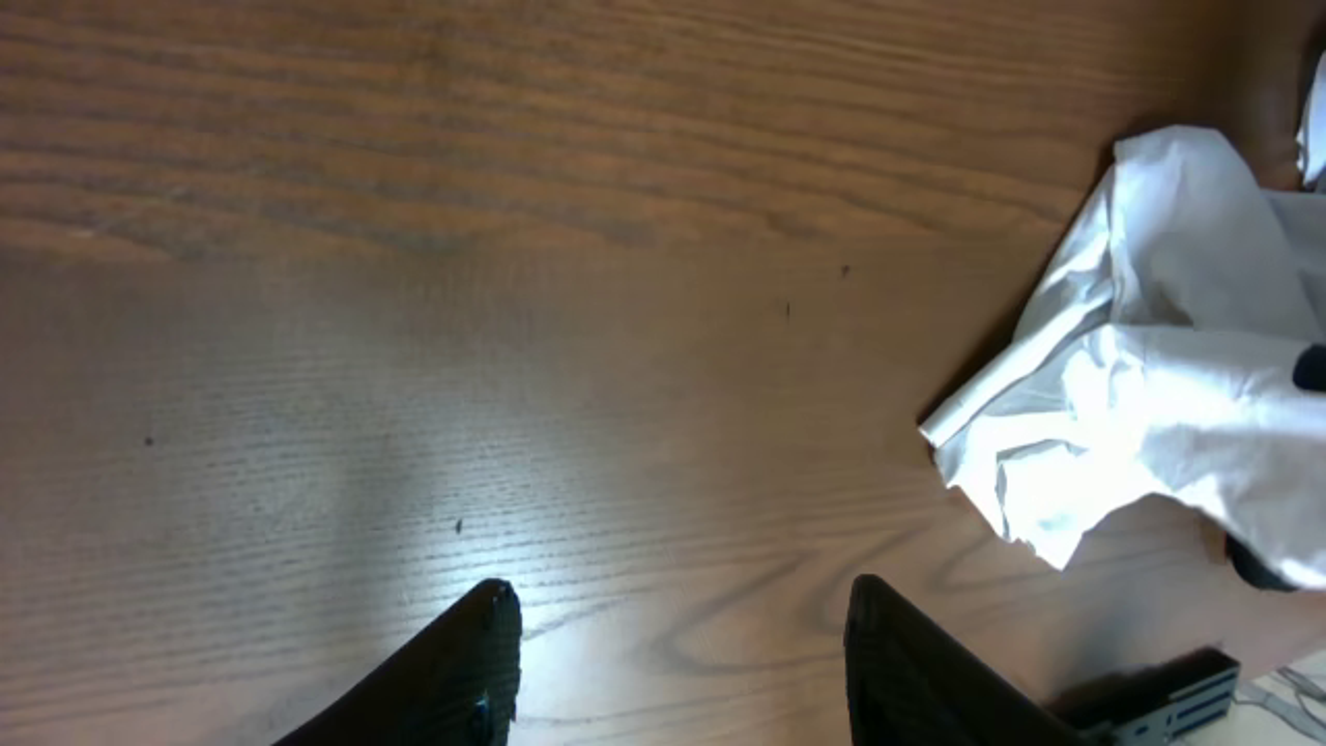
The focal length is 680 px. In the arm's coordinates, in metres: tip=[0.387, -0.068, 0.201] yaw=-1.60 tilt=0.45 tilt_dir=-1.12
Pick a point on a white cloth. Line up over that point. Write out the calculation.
White cloth: at (1140, 403)
Spot straight below the gripper: (468, 337)
Gap right in the picture ≈ 0.363 m
Gap up in the picture ≈ -0.052 m
Picture right, in the arm's axes = (cos(yaw), sin(yaw)) = (cos(-1.60), sin(-1.60)) = (-0.029, -1.000)
Picture up, in the arm's axes = (-sin(yaw), cos(yaw)) = (1.000, -0.029)
Move = gap right × picture right + gap up × picture up = 0.363 × (-0.029, -1.000) + (-0.052) × (1.000, -0.029) = (-0.063, -0.361) m
Target = tip + move = (0.387, -0.068) + (-0.063, -0.361) = (0.324, -0.429) m
Length of the move = √((-0.063)² + (-0.361)²) = 0.366 m
Lined up before moving (within 0.02 m)? 0.366 ≥ 0.02, so no
